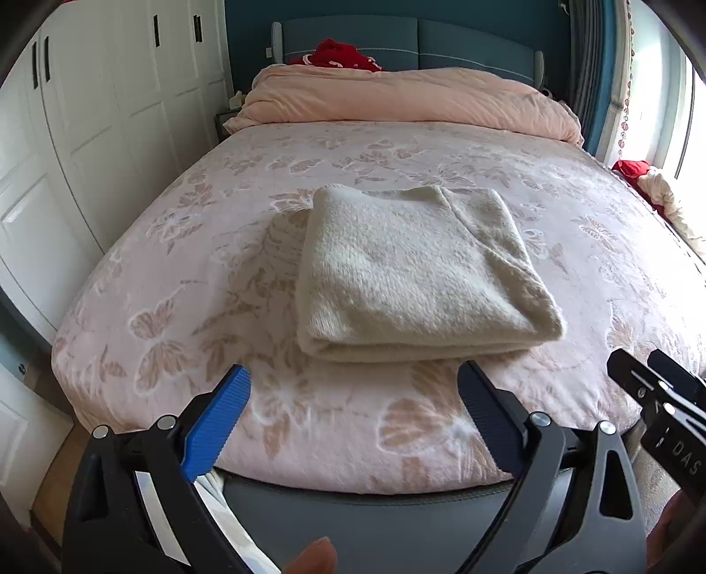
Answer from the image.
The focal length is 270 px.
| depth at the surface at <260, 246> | 369 millimetres. |
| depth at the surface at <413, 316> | 205 millimetres. |
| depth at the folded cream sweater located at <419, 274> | 228 millimetres. |
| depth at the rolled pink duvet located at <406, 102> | 879 millimetres. |
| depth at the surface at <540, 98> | 1014 millimetres. |
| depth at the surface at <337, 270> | 221 millimetres. |
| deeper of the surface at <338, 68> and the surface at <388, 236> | The surface at <338, 68>. |
